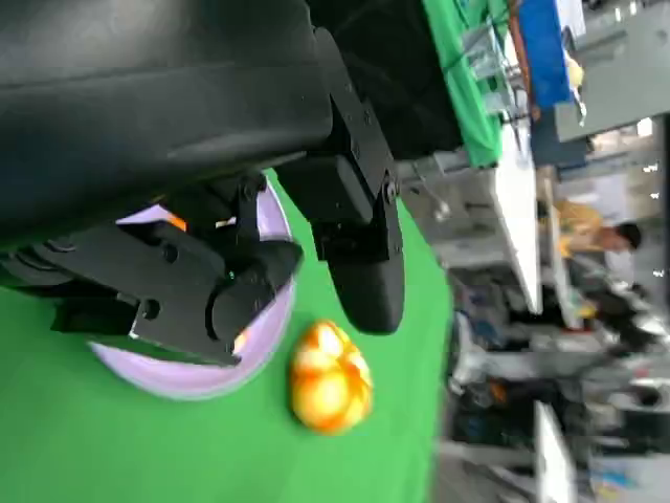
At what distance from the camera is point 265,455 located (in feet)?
1.12

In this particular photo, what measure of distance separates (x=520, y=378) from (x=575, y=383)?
0.987 feet

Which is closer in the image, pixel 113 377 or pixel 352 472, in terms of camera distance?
pixel 113 377

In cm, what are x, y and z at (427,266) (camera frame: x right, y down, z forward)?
(14.9, 2.3, 71.1)

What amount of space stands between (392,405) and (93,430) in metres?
0.37

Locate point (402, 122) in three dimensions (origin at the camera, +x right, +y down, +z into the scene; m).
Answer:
(0.143, -0.303, 0.951)

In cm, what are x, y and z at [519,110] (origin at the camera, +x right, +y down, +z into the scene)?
(45.0, -35.9, 103.0)

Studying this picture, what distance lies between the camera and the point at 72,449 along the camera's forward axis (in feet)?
0.74

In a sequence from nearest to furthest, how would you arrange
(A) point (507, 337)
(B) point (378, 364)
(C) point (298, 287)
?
1. (C) point (298, 287)
2. (B) point (378, 364)
3. (A) point (507, 337)

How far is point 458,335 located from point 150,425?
2.72 m

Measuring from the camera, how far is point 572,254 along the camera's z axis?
8.447ft

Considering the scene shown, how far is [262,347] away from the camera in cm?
34.0

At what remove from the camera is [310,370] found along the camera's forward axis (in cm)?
37.0

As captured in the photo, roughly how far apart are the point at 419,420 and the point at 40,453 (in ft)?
1.57

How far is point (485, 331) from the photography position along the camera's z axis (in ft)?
9.86

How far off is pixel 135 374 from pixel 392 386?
36.4 centimetres

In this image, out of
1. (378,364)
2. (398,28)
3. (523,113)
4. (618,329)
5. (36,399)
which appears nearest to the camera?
(36,399)

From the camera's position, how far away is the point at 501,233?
1.26 meters

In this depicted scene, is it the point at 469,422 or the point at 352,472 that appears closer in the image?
the point at 352,472

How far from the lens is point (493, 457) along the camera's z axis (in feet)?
5.41

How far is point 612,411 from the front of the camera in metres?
2.56

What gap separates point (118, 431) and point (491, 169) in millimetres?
983
